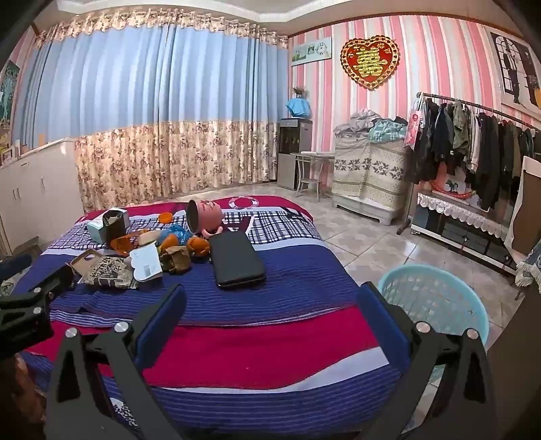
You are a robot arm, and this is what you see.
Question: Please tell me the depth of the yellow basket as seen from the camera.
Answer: I don't see a yellow basket.

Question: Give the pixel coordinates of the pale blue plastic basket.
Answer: 439,304

